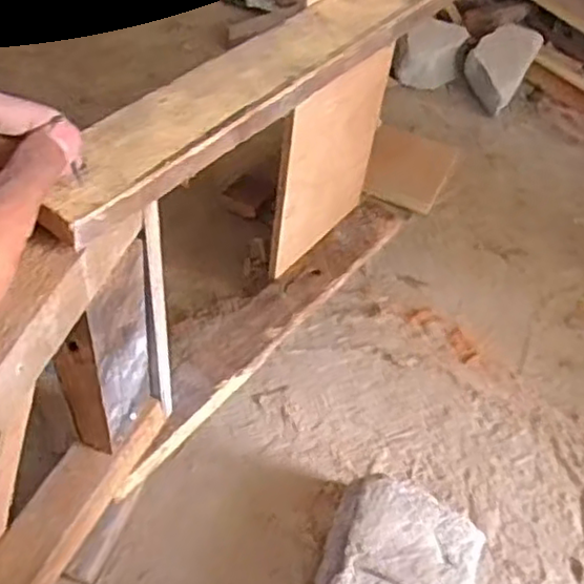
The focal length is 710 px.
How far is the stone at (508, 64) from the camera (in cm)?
105.8
